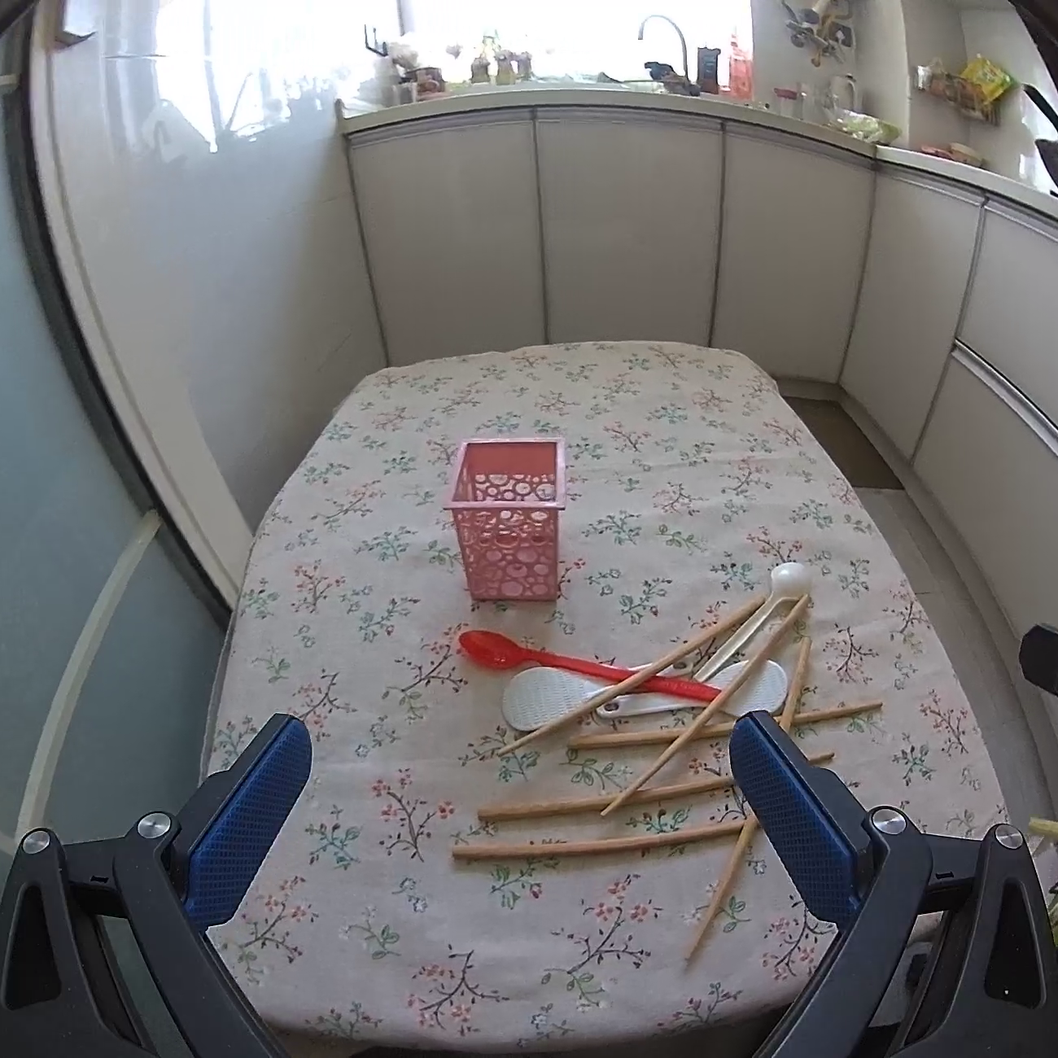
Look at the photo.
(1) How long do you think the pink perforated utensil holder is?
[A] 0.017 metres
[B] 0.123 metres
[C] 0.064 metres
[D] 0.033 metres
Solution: [B]
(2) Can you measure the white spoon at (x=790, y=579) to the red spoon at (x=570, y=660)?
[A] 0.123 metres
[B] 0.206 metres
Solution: [B]
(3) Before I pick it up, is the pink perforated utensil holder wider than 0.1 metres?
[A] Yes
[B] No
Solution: [B]
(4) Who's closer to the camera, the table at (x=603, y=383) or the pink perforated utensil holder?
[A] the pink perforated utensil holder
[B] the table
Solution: [A]
